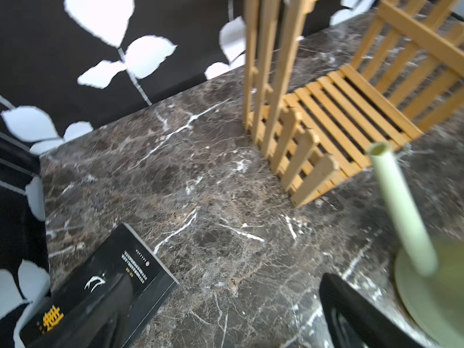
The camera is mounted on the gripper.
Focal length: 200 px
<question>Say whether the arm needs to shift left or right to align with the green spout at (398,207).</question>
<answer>Right</answer>
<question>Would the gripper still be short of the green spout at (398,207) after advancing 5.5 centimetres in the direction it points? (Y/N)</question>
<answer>Y</answer>
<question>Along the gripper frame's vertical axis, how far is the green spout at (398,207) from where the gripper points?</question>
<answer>Down 4.0 centimetres</answer>
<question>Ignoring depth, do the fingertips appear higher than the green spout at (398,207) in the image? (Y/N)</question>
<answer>N</answer>
